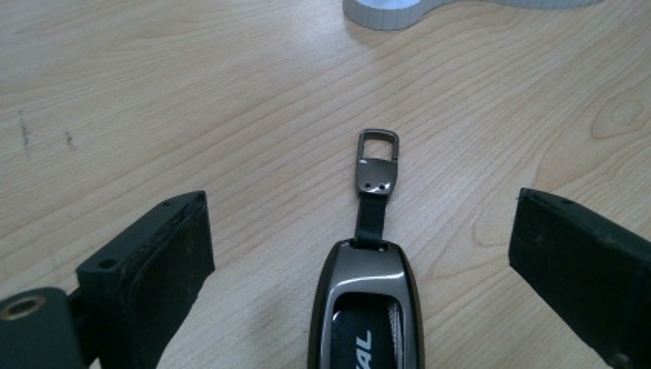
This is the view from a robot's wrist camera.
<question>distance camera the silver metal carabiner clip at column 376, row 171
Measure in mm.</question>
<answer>162</answer>
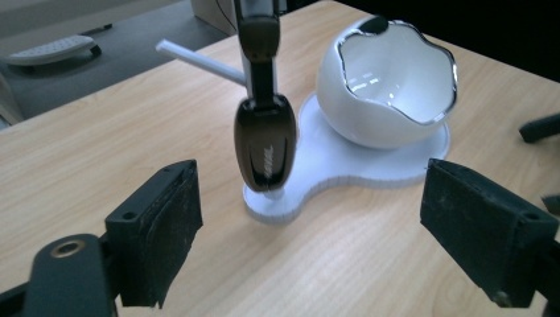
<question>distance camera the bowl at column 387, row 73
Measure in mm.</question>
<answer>326</answer>
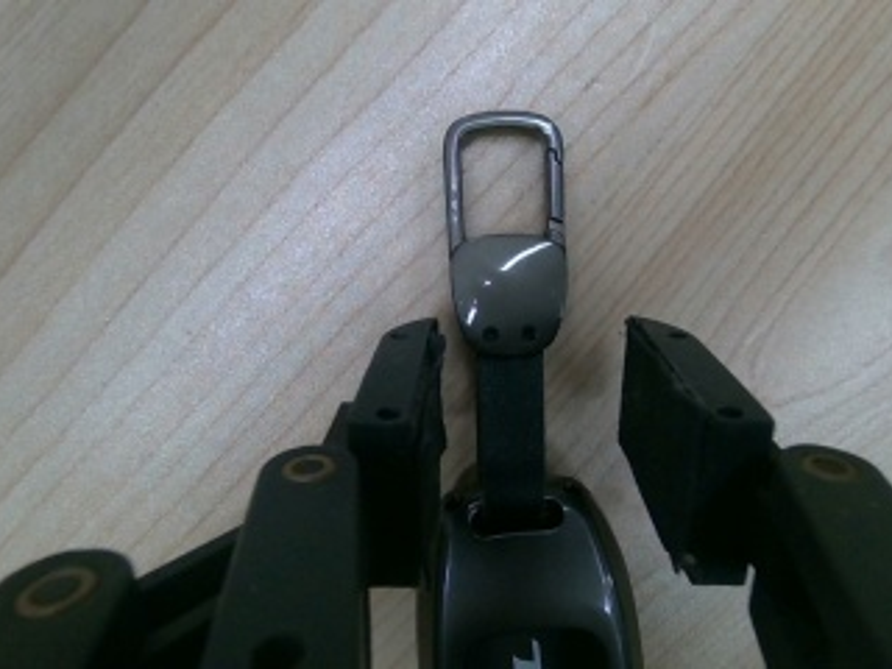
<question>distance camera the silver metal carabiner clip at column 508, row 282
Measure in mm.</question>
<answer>88</answer>
